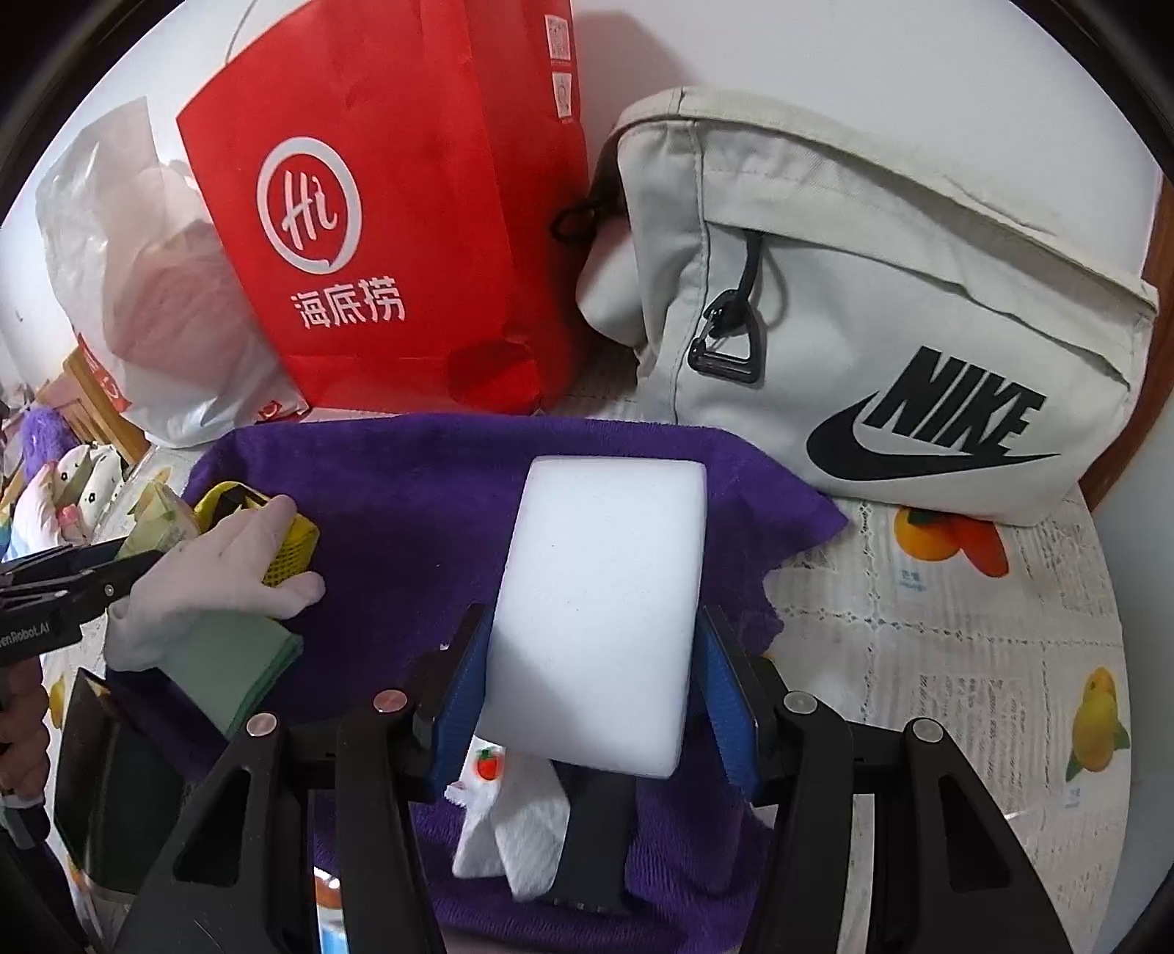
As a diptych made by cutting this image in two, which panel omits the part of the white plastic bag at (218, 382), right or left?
right

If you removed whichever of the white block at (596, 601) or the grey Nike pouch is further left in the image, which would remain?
the grey Nike pouch

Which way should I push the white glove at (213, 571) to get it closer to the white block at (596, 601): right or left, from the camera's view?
right

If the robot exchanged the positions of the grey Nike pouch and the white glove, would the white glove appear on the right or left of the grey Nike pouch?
right

